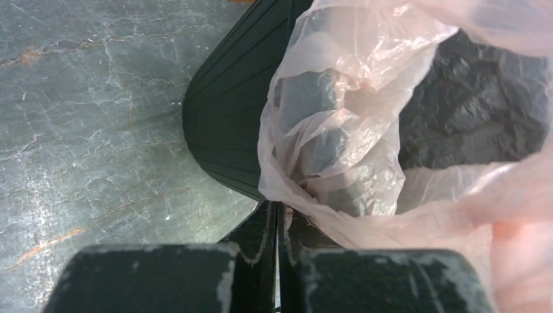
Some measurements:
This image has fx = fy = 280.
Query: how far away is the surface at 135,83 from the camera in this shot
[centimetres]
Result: Close to 30.0cm.
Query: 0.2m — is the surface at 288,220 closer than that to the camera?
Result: yes
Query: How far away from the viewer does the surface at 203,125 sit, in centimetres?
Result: Close to 26.8cm.
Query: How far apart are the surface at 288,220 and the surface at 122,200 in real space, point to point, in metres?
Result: Around 0.261m.
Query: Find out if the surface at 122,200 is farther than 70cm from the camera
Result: no
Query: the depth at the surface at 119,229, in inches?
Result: It's 11.5in away.
